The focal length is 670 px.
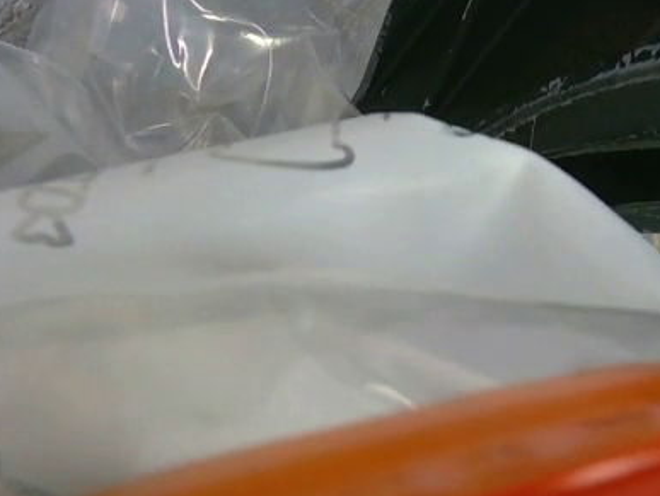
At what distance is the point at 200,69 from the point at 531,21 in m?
0.099

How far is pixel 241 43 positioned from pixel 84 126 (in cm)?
6.2

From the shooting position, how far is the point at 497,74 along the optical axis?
0.119m

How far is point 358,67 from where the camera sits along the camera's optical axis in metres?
0.234

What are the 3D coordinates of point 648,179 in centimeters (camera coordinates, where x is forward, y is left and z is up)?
(11.8, -5.7, 1.2)

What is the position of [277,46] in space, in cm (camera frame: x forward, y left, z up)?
(20.8, 1.6, 6.1)

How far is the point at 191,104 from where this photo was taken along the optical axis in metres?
0.178

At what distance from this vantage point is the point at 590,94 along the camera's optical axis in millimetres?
96

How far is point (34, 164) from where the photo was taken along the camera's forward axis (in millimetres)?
144

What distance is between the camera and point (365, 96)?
0.147 m

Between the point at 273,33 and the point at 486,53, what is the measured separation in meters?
0.104

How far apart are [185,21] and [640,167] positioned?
0.410 ft

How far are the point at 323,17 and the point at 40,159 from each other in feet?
0.386

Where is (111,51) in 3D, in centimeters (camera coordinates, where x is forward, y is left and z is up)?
(16.6, 5.2, 4.7)

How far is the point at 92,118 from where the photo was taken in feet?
0.515

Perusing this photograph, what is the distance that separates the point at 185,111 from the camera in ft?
0.578

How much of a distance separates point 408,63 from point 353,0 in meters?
0.117

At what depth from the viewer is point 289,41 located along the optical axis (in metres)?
0.213
